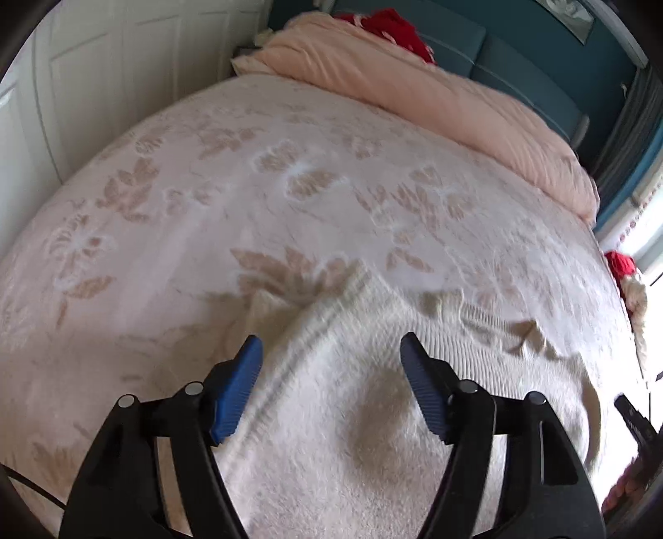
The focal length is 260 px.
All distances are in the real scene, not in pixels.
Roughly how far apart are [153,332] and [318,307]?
13.4 centimetres

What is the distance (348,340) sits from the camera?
178 millimetres

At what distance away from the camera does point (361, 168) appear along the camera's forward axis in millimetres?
369

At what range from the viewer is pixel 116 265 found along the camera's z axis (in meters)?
0.18

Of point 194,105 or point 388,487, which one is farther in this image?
point 194,105

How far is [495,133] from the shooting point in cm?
62.2

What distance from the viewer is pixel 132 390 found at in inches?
5.18

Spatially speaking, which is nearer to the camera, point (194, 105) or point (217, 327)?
point (217, 327)

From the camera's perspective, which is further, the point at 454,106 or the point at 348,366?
the point at 454,106

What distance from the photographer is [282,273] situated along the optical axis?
228mm

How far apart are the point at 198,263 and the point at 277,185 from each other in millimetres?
142

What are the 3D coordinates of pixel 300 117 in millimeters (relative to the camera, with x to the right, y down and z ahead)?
(-57, -297, 427)

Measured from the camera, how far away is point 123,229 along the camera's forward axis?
0.20 m

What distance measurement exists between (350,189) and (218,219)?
0.576 feet

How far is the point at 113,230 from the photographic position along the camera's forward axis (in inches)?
7.65

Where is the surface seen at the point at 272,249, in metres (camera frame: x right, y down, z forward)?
(-0.055, -0.021, 0.239)

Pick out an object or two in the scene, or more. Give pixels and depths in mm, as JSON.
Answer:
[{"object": "soft cream knitted garment", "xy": [353, 398], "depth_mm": 161}, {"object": "pale flowery cover", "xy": [249, 186], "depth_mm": 279}]

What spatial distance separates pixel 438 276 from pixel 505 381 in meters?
0.15
